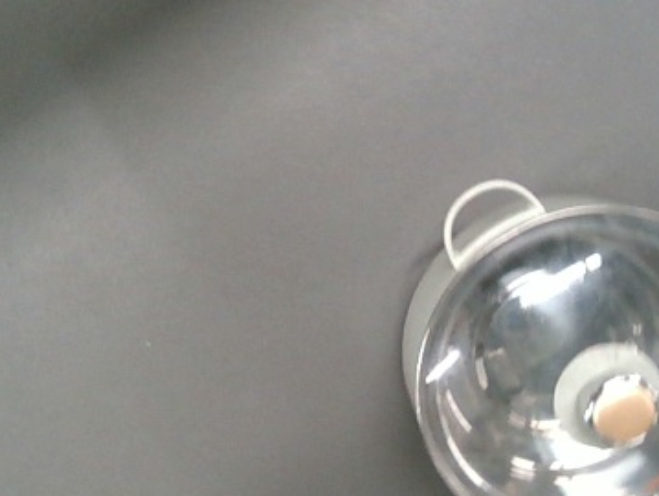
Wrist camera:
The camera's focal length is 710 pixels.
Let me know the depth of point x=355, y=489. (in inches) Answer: About 24.3 in.
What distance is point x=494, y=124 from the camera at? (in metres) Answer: The depth is 0.586 m.
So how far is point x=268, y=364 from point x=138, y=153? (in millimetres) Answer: Straight line: 208 mm.
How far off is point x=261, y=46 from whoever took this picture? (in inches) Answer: The camera is 23.2 in from point x=261, y=46.
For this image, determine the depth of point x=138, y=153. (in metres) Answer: Somewhere near 0.600 m.
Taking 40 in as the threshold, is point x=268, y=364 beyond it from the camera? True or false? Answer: False
